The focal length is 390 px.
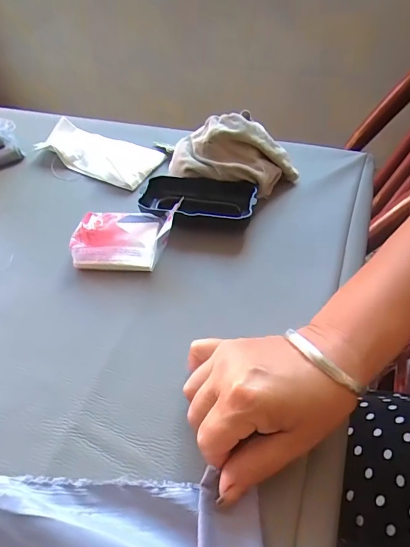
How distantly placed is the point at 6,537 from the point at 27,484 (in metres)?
0.028

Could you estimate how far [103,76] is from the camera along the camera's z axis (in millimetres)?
1536

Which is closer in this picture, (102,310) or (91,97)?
(102,310)

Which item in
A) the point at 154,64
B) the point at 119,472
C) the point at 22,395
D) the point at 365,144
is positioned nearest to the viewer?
the point at 119,472

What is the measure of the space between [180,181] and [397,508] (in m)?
0.336

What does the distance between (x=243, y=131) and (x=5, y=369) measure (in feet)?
0.973

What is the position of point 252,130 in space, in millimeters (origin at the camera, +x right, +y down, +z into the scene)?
(46, -141, 382)

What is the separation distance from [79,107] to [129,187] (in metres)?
1.594

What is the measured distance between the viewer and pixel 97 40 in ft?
4.411

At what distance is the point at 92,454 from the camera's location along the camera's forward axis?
0.259m

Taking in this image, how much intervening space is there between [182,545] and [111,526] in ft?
0.141

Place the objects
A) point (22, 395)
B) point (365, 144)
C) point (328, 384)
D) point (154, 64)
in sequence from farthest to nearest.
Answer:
point (154, 64) > point (365, 144) > point (22, 395) > point (328, 384)

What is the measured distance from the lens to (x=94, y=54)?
1.422 m

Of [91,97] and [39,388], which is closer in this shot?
[39,388]

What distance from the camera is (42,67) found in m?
1.585

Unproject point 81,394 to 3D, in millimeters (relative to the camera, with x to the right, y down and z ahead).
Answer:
(-91, 89, 286)

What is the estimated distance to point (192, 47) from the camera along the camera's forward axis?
3.929ft

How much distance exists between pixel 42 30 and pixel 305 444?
1.641 m

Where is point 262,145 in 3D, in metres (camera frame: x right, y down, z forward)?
(0.057, -0.127, 0.384)

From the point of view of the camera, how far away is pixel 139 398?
0.282 m

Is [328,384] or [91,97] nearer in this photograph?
[328,384]

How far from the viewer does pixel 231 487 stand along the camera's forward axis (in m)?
0.220

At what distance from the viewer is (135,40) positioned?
4.288 ft
